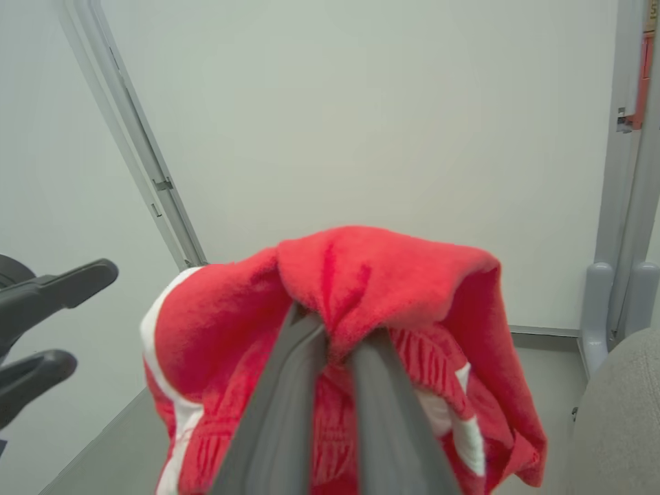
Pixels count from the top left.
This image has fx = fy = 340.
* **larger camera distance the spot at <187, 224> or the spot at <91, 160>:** The spot at <187, 224>
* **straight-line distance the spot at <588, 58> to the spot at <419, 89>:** 24 centimetres
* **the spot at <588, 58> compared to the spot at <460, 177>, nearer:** The spot at <588, 58>
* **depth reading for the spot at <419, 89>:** 58 centimetres
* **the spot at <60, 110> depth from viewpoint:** 64 centimetres
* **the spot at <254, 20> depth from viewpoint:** 62 centimetres
